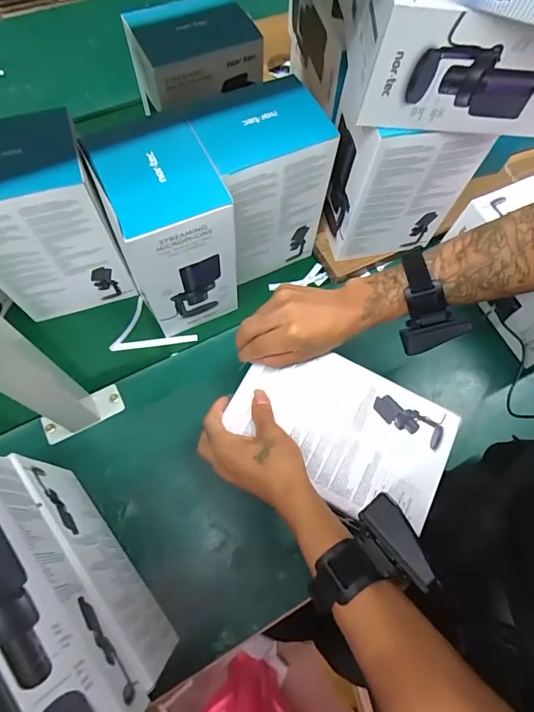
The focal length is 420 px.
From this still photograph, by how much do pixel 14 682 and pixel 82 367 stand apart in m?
0.58

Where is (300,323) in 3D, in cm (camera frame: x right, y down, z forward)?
(3.3, -3.1, 40.7)

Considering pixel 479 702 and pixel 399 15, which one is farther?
pixel 399 15

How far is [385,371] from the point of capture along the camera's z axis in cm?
63.4

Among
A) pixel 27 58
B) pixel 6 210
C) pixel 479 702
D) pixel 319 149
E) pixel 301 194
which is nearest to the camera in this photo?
pixel 479 702

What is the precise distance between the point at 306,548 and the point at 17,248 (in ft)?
1.42

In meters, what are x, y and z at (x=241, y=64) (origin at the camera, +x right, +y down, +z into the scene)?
(-0.033, -0.379, 0.537)

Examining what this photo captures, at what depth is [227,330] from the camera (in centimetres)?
61.9

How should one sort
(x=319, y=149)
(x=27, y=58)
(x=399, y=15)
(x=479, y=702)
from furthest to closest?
(x=27, y=58) > (x=319, y=149) > (x=399, y=15) > (x=479, y=702)

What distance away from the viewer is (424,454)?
1.463 feet

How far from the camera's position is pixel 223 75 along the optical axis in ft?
1.78

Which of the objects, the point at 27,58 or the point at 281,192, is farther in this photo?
the point at 27,58

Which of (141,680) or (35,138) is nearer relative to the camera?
(141,680)

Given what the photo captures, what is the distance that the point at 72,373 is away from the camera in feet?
2.25

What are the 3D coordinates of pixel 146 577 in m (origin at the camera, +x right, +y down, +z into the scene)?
(-0.139, 0.255, 0.499)

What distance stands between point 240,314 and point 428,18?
1.344 feet

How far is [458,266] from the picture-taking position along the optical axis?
0.39 metres

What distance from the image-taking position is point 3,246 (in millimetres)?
461

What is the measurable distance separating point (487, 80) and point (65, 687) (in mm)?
512

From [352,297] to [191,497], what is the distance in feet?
1.02

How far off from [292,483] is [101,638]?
180mm

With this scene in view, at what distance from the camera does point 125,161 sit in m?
0.43

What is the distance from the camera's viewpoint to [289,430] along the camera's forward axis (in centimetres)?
45.3
